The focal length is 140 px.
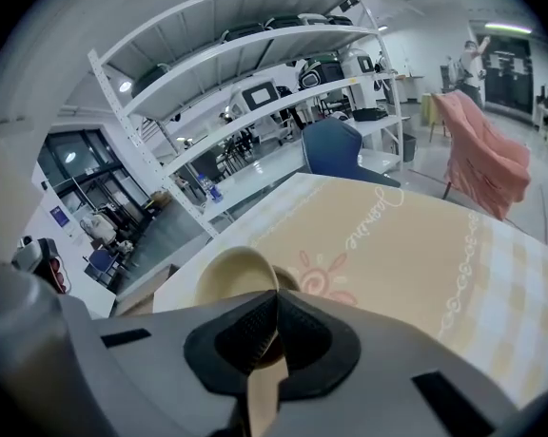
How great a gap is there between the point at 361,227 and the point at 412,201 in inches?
4.42

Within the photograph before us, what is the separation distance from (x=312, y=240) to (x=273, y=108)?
0.802 meters

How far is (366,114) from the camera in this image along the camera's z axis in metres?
1.035

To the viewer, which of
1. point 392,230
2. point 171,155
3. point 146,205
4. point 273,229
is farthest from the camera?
point 171,155

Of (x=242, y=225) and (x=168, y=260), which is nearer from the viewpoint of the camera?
(x=242, y=225)

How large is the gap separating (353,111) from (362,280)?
1655 millimetres

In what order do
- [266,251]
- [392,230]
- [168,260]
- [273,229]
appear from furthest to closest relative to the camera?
[168,260] → [273,229] → [266,251] → [392,230]

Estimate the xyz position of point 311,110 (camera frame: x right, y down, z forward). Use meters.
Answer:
(0.905, -2.664, 2.972)

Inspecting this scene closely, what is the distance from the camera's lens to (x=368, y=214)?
223mm

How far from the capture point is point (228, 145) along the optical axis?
294.0 cm

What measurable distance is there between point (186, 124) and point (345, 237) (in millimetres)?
7299

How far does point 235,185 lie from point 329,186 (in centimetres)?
84.9

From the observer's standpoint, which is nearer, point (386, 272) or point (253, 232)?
point (386, 272)

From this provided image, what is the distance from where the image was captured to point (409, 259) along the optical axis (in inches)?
5.43

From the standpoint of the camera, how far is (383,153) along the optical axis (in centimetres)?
136.3

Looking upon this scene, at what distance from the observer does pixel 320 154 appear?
0.827m

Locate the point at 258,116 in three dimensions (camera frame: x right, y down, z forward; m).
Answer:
(-0.090, -0.567, 0.695)

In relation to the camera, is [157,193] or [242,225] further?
[157,193]

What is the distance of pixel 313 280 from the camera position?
0.188m

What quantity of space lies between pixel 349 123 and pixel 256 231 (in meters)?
1.630

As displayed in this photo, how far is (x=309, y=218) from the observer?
11.18 inches

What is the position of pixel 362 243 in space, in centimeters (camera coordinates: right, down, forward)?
(13.3, 3.8, 19.2)

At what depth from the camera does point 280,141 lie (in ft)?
8.008
